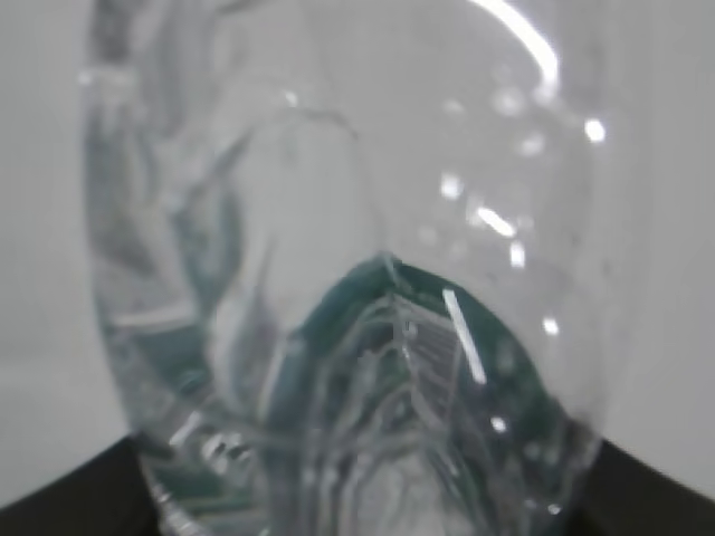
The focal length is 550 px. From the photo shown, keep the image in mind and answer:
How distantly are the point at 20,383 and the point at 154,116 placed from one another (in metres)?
0.134

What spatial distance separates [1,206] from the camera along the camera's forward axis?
0.188m

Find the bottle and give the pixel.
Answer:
[358,279]

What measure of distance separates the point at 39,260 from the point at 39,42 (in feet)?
0.284

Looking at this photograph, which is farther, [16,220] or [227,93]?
[227,93]

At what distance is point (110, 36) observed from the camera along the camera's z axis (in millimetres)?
257

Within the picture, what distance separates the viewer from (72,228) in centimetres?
22.0

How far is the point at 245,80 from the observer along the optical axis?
0.912ft

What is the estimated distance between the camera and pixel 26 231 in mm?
197

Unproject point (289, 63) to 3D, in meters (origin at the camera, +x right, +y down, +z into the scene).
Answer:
(-0.036, -0.095, 0.282)

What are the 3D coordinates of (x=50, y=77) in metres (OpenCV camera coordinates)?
(-0.123, -0.068, 0.220)

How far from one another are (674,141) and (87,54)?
0.298 meters

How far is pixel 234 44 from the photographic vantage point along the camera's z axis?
0.279 m

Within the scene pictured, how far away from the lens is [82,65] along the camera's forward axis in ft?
0.784

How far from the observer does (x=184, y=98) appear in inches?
10.60

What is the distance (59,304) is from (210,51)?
143mm

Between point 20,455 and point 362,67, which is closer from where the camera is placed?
point 20,455
